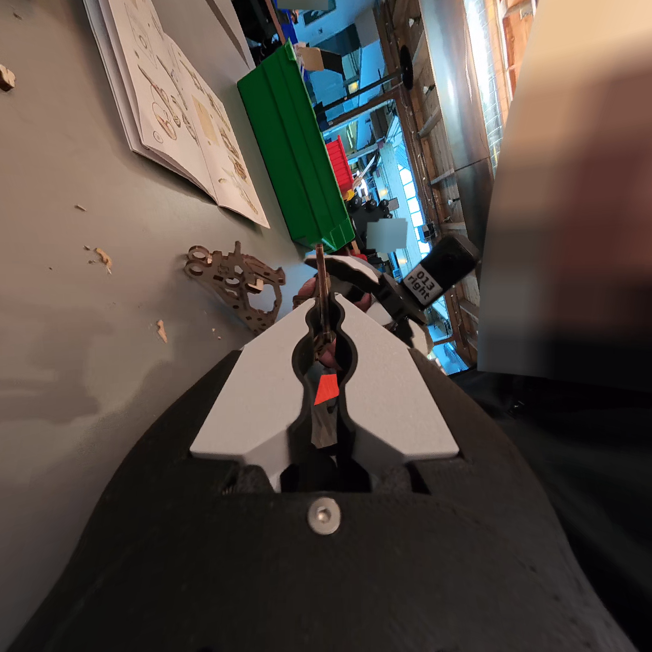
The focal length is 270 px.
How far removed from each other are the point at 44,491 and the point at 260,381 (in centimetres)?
7.0

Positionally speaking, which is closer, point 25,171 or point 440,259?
point 25,171

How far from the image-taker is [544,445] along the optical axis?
9.49 inches

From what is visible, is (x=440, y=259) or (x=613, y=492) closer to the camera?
(x=613, y=492)

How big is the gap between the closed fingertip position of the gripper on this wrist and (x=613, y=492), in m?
0.24

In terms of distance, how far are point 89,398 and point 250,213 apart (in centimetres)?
24.4

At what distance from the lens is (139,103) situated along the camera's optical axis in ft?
0.52

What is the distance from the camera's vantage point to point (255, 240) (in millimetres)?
306

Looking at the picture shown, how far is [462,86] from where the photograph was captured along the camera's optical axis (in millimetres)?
3511

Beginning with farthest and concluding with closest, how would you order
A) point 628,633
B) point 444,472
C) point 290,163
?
point 290,163
point 628,633
point 444,472

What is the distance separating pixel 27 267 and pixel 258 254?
0.22 metres

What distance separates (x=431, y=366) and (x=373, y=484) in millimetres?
41

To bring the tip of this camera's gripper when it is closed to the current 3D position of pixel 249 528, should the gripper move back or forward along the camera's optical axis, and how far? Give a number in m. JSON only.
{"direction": "back", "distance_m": 0.104}

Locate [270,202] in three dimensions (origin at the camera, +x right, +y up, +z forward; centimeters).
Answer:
(-8.5, 18.8, 41.8)

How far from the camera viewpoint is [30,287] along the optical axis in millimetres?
92

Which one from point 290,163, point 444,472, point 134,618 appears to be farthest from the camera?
point 290,163

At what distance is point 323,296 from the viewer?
0.438 ft

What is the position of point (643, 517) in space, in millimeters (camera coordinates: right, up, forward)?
(197, -119, 170)

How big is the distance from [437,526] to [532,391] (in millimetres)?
305

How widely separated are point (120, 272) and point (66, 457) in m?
0.08

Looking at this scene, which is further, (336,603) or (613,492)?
(613,492)

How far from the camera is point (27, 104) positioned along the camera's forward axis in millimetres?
110

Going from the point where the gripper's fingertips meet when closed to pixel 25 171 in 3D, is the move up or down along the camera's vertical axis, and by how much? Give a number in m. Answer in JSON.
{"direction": "up", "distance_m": 0.042}

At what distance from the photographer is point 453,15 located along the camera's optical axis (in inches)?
130.77

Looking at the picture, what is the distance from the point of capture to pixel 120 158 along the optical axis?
150mm

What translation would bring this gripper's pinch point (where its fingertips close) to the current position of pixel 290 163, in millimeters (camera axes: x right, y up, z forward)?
(-59, 249, 295)

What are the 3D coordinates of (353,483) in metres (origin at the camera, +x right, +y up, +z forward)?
(0.029, -0.170, 0.295)
